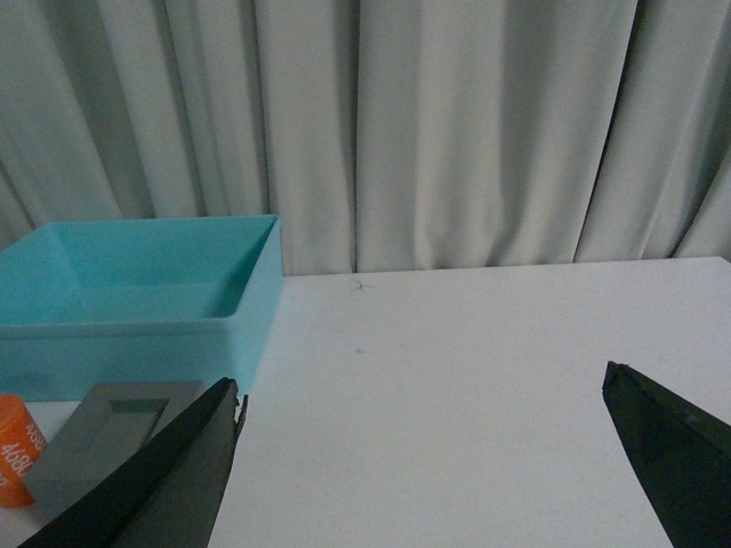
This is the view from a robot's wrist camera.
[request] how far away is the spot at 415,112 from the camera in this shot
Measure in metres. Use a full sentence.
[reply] Along the camera's viewing axis, the spot at 415,112 is 0.528 m out.
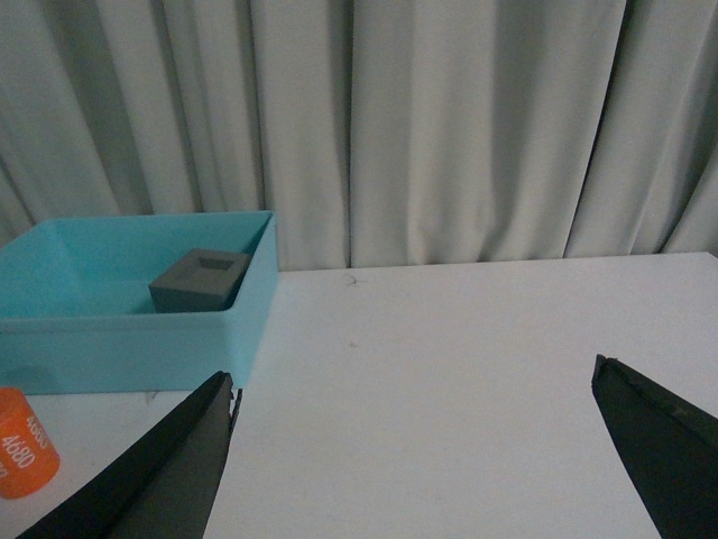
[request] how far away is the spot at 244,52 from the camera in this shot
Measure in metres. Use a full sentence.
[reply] Along the camera's viewing axis, the spot at 244,52 is 0.500 m out.
